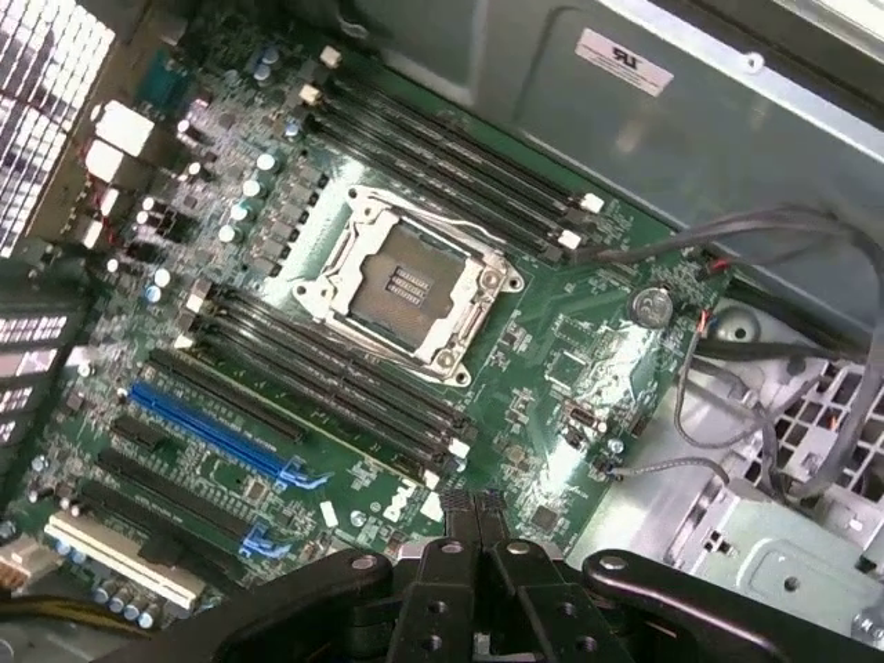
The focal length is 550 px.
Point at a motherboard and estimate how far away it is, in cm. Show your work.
Pixel: (351, 325)
Opposite edges: (102, 268), (600, 497)
Size in pixels = sqrt((600 - 102)**2 + (497 - 268)**2) = 548 px
True size ~ 28.4 cm
Distance from the camera = focal length * true size / size in pixels = 550 * 28.4 / 548 = 28.5 cm
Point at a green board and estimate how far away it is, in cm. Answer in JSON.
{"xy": [560, 346], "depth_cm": 28.3}
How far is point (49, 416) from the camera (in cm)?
29.3
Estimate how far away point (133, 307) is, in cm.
28.8
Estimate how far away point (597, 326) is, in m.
0.282
